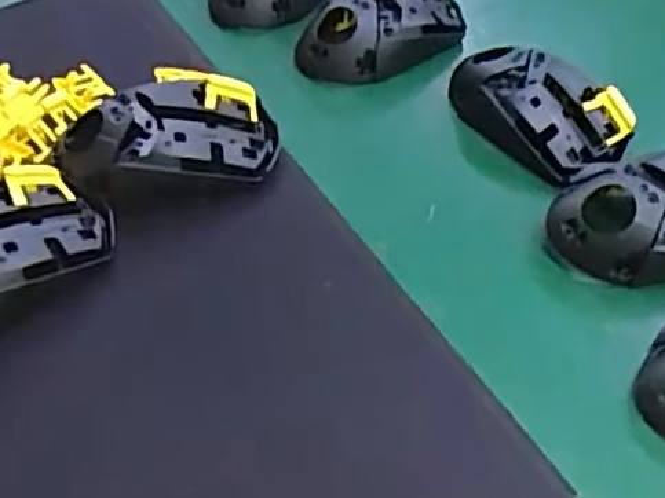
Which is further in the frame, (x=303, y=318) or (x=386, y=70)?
(x=386, y=70)

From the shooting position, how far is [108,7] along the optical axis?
56.3 cm

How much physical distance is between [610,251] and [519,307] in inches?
2.14

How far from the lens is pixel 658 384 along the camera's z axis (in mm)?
375

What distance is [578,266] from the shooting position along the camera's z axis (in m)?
0.43

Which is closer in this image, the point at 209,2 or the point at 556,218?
the point at 556,218

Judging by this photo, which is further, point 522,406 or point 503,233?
point 503,233

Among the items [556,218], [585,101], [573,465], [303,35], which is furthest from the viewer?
[303,35]

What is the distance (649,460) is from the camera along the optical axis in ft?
1.21

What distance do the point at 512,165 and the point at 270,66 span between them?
0.17 metres

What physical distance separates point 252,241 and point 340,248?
0.04 m

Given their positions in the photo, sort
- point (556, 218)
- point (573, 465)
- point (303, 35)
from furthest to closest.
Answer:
point (303, 35) → point (556, 218) → point (573, 465)

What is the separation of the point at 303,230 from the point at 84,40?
23.3cm

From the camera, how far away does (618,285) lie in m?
0.43

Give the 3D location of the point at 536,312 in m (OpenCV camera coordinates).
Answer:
(0.100, 0.031, 0.417)

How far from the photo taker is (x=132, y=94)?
0.45 meters

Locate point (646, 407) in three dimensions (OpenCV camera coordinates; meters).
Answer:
(0.139, 0.070, 0.376)

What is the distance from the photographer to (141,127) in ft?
1.45

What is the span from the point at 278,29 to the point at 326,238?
7.87 inches

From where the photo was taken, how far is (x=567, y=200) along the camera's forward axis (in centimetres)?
43.9

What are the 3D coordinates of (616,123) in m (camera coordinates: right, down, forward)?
(0.162, -0.072, 0.486)

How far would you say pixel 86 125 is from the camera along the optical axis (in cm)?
46.0
